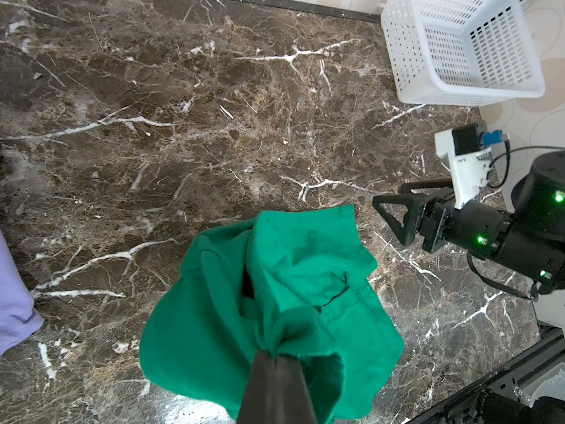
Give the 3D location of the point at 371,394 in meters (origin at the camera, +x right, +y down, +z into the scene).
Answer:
(0.132, 0.254, 0.392)

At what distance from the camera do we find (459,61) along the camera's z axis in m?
0.65

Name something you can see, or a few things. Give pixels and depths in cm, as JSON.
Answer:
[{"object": "white perforated basket", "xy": [461, 42], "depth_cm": 66.7}]

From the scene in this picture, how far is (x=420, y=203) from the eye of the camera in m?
0.33

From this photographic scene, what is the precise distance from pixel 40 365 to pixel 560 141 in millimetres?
981

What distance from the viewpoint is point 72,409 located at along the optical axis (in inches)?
10.89

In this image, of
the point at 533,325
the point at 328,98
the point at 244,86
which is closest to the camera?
the point at 244,86

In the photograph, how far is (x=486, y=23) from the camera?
2.095 ft

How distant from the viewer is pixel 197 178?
1.212ft

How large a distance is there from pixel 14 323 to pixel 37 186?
14.3 centimetres

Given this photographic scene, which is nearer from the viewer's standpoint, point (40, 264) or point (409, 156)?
point (40, 264)

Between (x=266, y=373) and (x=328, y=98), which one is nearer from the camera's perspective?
(x=266, y=373)

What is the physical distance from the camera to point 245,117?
41.5 cm

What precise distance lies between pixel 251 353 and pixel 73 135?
32.9 cm

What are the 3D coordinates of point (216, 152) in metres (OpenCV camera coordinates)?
(-0.099, -0.083, 0.387)

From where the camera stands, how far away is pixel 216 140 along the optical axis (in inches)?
15.34

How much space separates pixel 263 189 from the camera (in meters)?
0.41

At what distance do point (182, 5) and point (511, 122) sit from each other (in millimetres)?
780
